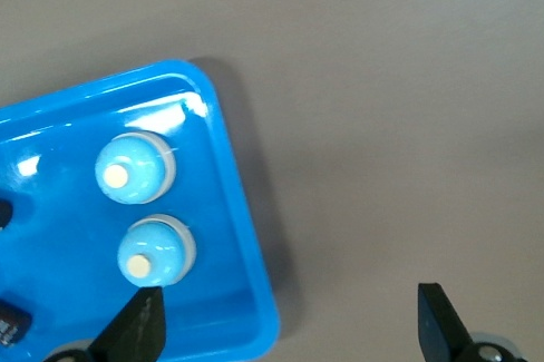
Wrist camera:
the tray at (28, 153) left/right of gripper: left
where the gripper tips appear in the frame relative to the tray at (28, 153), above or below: below
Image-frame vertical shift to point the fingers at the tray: up
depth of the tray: 0.400 m
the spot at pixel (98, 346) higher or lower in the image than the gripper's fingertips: lower
